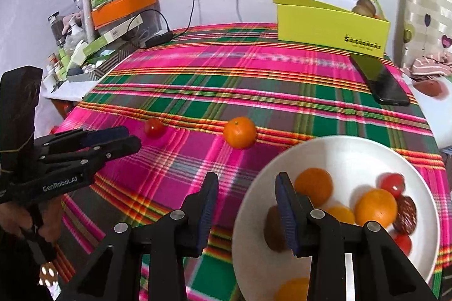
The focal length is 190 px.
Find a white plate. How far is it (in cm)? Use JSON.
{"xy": [346, 147], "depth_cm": 17.5}
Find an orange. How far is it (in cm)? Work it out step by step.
Pixel: (239, 131)
Edges: (232, 119), (248, 147)
Size in pixels = √((248 - 232)² + (147 - 119)²) = 32 px
True size ≈ 3.6 cm
Depth = focal length × true size / size in pixels = 190 × 3.6 / 32 = 21.4 cm
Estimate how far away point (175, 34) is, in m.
0.606
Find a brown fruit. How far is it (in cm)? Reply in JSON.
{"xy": [274, 227], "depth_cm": 13.3}
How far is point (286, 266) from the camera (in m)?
0.124
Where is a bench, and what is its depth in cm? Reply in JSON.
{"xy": [215, 81], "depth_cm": 32.6}
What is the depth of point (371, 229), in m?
0.061
